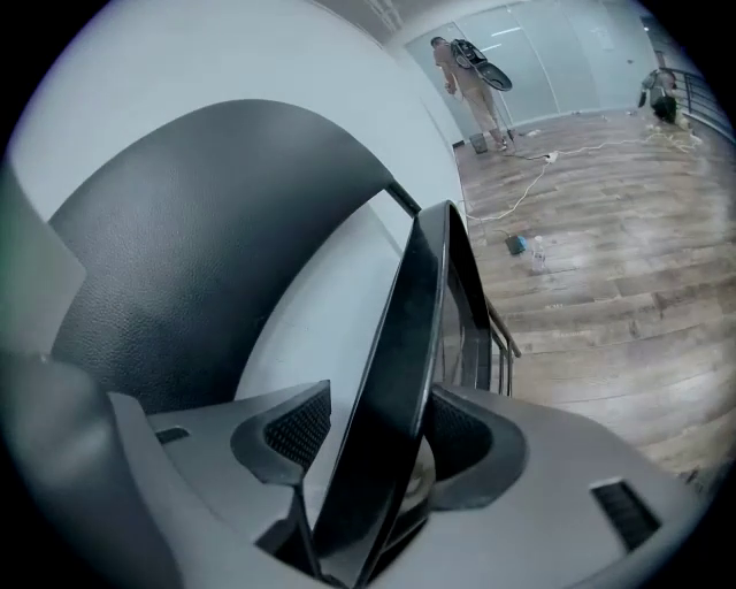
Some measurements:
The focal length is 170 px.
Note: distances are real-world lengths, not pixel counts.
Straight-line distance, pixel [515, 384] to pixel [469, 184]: 1.84 m.
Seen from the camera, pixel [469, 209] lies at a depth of 1.26 m.
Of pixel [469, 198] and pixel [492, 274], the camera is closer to pixel [492, 274].
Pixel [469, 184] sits 1.47 m from the camera.
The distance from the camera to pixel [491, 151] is 1.61 m.
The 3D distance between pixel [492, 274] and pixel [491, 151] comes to 2.17 m.
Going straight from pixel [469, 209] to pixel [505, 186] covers 0.42 m.
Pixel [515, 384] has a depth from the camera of 0.51 m.
